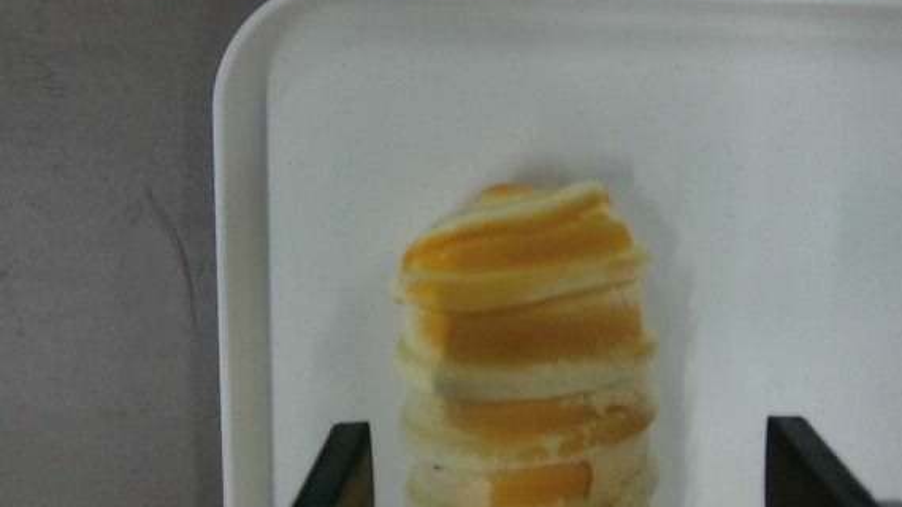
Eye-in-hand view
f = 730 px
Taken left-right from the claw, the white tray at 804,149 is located 0.07 m to the right.
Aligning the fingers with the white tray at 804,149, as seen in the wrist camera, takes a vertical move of 0.06 m up.
